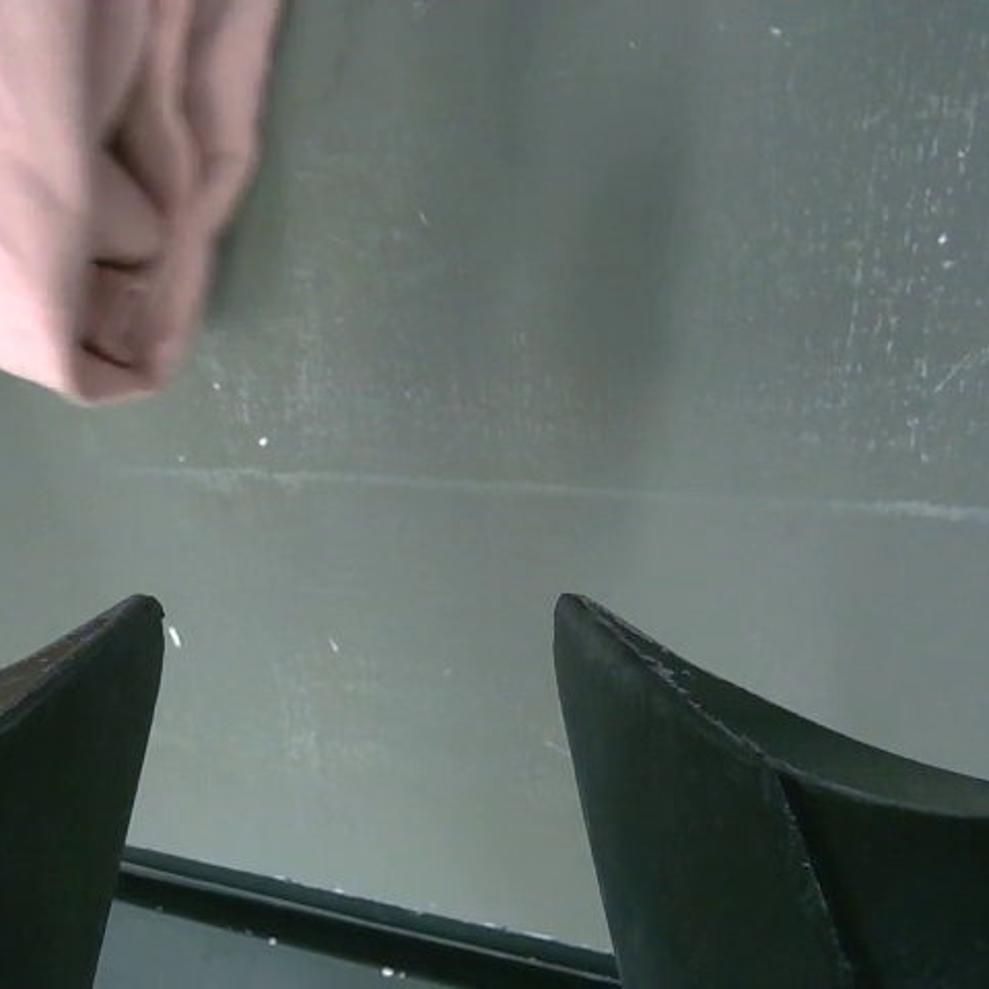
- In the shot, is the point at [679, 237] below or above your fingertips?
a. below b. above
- b
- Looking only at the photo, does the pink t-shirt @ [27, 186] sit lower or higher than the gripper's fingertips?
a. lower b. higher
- b
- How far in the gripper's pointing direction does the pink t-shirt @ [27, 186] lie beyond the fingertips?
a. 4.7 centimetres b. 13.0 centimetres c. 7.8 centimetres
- c
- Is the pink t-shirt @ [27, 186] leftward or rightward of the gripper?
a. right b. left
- b
